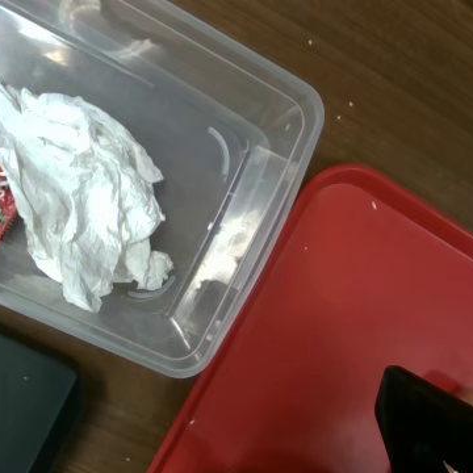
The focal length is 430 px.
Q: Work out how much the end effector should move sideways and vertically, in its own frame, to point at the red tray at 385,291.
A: 18.2cm to the right and 12.9cm down
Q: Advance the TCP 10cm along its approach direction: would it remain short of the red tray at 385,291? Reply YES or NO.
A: YES
